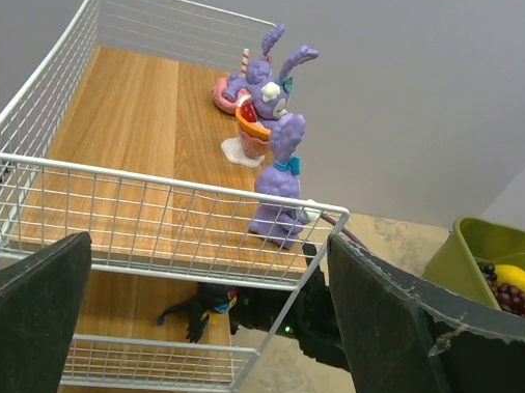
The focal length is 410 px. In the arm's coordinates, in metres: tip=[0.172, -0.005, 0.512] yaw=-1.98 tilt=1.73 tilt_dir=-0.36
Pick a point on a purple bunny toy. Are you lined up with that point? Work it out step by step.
Purple bunny toy: at (270, 92)
Going straight down, the gripper lands at: (164, 360)
Error right in the picture ≈ 0.047 m
Error up in the picture ≈ 0.176 m
Picture right, in the arm's axes = (cos(yaw), sin(yaw)) = (cos(-1.98), sin(-1.98)) = (-0.398, -0.917)
Picture up, in the arm's axes = (-sin(yaw), cos(yaw)) = (0.917, -0.398)
Move = error right × picture right + error up × picture up = 0.047 × (-0.398, -0.917) + 0.176 × (0.917, -0.398) = (0.143, -0.113) m
Target = tip + move = (0.172, -0.005) + (0.143, -0.113) = (0.315, -0.118) m
Length of the move = √(0.143² + (-0.113)²) = 0.182 m
Lined up (within 0.02 m)? 0.182 ≥ 0.02, so no
